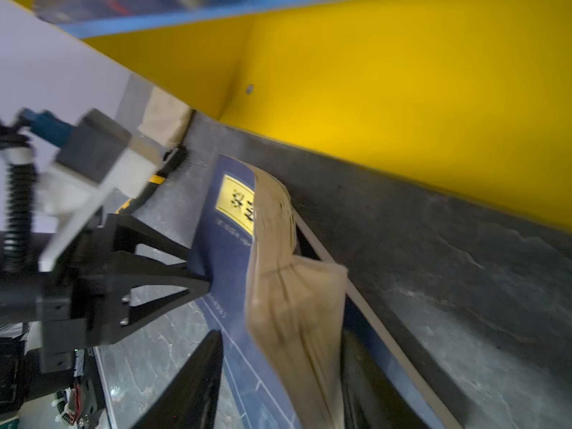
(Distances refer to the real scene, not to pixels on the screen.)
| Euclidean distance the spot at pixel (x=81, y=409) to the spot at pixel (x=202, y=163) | 38.5 centimetres |
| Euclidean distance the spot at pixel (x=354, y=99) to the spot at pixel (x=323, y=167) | 4.9 centimetres |
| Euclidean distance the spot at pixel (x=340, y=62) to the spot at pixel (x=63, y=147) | 18.4 centimetres |
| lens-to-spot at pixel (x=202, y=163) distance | 27.6 centimetres |
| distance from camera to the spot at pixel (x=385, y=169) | 14.8 centimetres |
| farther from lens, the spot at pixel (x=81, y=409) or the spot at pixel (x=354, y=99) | the spot at pixel (x=81, y=409) |
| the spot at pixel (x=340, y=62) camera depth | 17.6 centimetres |
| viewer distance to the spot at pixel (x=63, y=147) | 12.8 centimetres |
